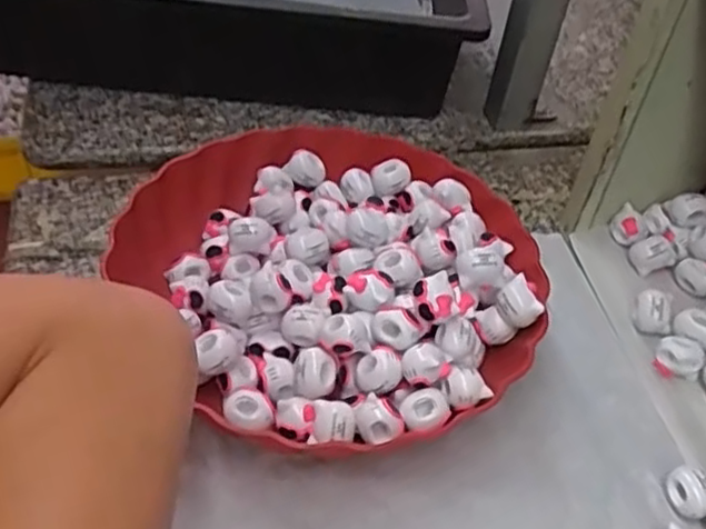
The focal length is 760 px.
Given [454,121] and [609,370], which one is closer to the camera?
[609,370]

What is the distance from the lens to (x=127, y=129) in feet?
1.85

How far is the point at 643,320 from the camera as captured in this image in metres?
0.46

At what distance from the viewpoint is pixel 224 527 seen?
0.36 metres

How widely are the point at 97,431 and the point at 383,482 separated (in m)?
0.20

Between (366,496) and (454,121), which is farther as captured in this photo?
(454,121)

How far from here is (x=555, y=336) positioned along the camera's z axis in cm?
46.6

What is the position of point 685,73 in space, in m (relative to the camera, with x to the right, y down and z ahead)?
(0.192, -0.110, 0.442)

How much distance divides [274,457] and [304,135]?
222mm

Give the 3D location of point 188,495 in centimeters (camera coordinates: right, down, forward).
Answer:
(-8.0, 11.3, 36.7)

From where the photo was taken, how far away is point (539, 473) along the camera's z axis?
396 millimetres

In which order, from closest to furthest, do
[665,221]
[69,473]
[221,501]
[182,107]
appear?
[69,473]
[221,501]
[665,221]
[182,107]

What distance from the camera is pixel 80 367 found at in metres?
0.23

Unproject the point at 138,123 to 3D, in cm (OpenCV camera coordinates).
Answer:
(-16.3, -10.7, 57.0)

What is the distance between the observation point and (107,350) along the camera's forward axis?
232 millimetres

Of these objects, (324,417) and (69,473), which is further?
(324,417)

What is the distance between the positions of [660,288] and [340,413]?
0.758ft

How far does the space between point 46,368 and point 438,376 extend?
212 mm

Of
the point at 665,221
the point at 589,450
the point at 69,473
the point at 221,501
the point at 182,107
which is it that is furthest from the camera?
the point at 182,107

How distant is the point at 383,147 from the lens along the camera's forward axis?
51.1cm

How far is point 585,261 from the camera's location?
20.14 inches

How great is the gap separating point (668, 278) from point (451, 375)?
185 mm

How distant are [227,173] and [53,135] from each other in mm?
149
